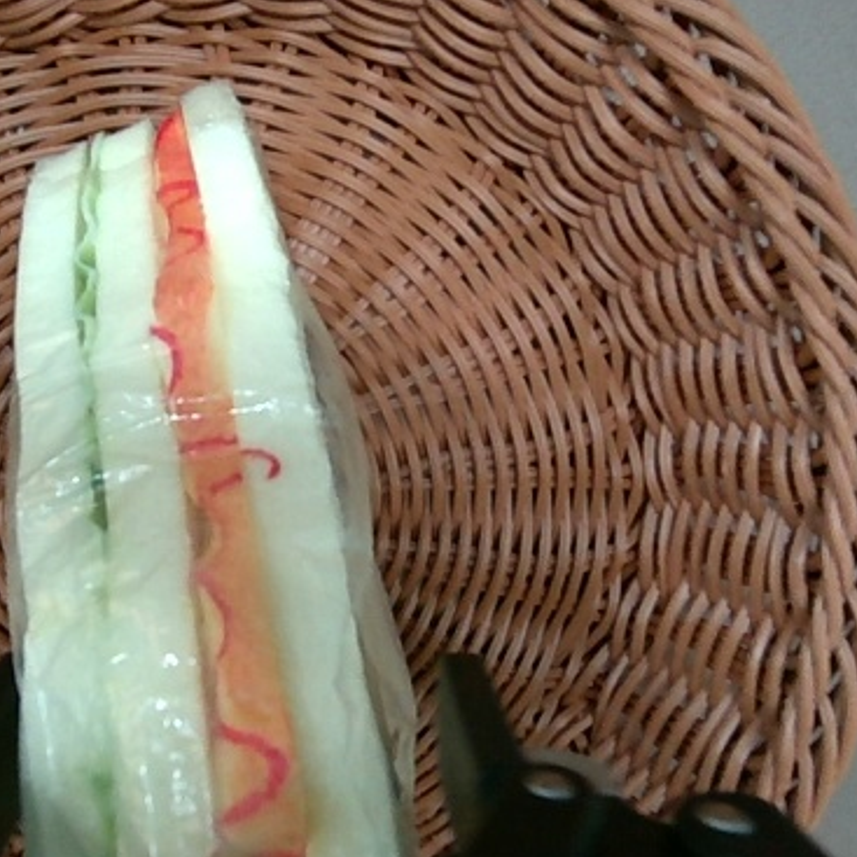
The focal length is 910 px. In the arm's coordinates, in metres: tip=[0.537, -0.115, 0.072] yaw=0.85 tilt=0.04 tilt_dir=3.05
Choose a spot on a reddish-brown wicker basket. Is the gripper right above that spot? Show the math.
Reddish-brown wicker basket: at (580, 255)
Spot straight below the gripper: (247, 687)
Offset right in the image ≈ 0.073 m
Offset up in the image ≈ 0.077 m
Image right, in the arm's axes = (cos(yaw), sin(yaw)) = (cos(0.85), sin(0.85)) = (0.660, 0.751)
Image up, in the arm's axes = (-sin(yaw), cos(yaw)) = (-0.751, 0.660)
Move = offset right * image right + offset up * image up = 0.073 * (0.660, 0.751) + 0.077 * (-0.751, 0.660) = (-0.010, 0.106) m
New position = tip + move = (0.537, -0.115) + (-0.010, 0.106) = (0.527, -0.009) m
Distance to move = sqrt((-0.010)^2 + 0.106^2) = 0.106 m
Lined up (within 0.02 m)? 0.106 >= 0.02, so no
